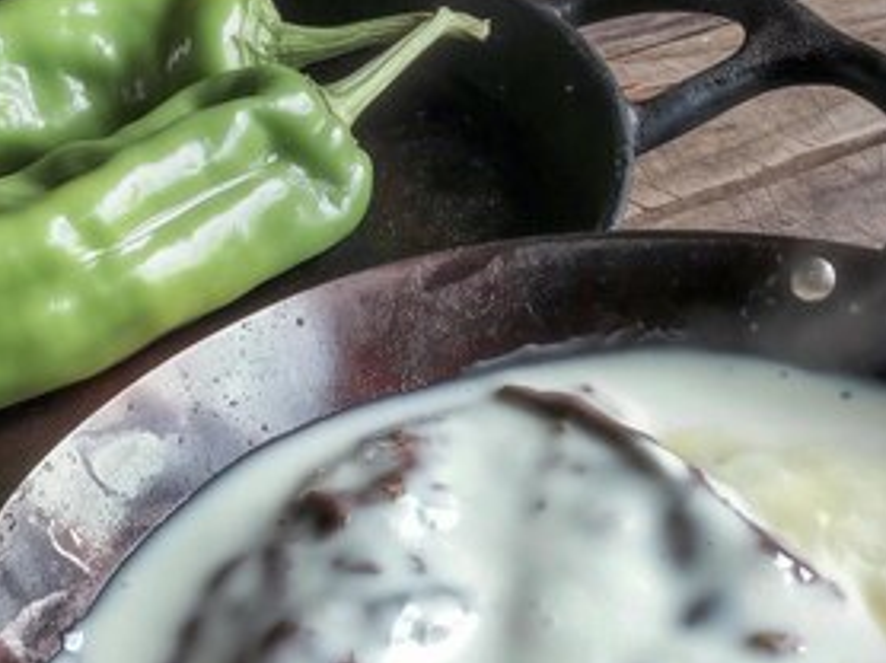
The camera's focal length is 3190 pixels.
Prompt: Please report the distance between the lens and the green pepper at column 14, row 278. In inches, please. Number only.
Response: 23.7

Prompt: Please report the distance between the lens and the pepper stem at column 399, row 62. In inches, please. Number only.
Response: 25.8

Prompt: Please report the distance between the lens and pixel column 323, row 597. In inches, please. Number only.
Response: 19.0

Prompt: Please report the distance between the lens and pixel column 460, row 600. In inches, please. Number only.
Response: 19.1

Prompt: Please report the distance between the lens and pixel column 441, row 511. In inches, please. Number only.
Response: 19.6

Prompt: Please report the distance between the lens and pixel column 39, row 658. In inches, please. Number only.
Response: 19.3

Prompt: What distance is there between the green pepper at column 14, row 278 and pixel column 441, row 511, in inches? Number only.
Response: 5.4

